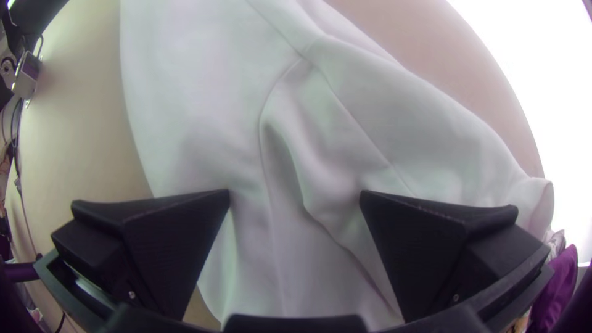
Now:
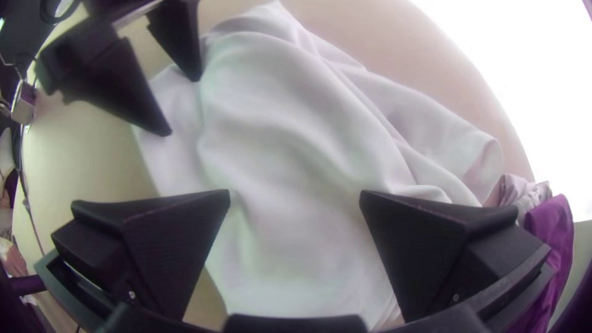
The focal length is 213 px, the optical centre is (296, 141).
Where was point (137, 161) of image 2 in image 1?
[132, 172]
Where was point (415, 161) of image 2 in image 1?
hidden
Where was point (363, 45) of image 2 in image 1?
[422, 64]
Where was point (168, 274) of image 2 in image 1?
on the gripper
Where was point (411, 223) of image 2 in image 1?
on the gripper
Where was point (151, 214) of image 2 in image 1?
on the gripper
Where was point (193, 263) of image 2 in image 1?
on the gripper
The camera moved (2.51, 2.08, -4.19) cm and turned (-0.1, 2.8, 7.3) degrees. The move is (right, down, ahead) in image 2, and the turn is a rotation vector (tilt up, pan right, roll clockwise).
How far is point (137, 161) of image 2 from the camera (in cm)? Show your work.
In image 1: (132, 172)
Lens distortion: too large to triangulate
Depth ≈ 16.2 cm
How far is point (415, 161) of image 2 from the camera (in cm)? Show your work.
In image 1: hidden, so can't triangulate
Depth ≈ 14.6 cm
